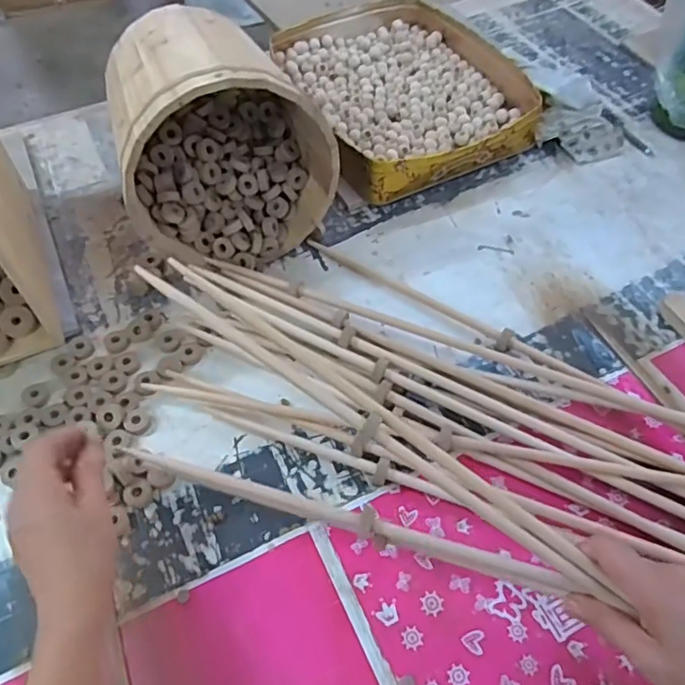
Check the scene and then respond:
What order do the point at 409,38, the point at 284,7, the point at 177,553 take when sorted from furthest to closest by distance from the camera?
the point at 284,7 → the point at 409,38 → the point at 177,553

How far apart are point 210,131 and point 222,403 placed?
0.312 meters

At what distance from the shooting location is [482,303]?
66.0 cm

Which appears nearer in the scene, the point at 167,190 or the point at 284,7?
the point at 167,190

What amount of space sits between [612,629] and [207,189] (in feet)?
1.859

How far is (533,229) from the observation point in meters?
0.719

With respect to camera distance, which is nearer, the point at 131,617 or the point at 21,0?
the point at 131,617

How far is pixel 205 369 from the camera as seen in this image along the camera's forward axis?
0.607 meters

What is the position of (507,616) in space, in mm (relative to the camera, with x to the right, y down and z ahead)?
(136, 225, 472)

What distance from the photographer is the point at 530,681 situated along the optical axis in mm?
446

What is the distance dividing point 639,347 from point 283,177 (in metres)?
0.444

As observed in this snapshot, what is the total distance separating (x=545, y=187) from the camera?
765mm

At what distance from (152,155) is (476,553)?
1.735ft

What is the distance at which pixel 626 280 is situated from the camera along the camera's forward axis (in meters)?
0.668

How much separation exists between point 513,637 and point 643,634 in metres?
0.114

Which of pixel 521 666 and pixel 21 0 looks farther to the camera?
pixel 21 0

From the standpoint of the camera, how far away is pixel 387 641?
464mm

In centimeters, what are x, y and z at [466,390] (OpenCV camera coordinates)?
(12.1, 4.7, 56.4)

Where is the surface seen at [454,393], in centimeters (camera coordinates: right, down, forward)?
(11.0, 5.0, 56.6)

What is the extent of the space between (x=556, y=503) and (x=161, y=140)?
559 millimetres

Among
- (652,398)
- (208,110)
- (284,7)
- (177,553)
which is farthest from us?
(284,7)

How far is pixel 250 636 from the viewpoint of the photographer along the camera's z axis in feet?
1.531

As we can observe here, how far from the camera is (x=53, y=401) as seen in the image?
583 mm
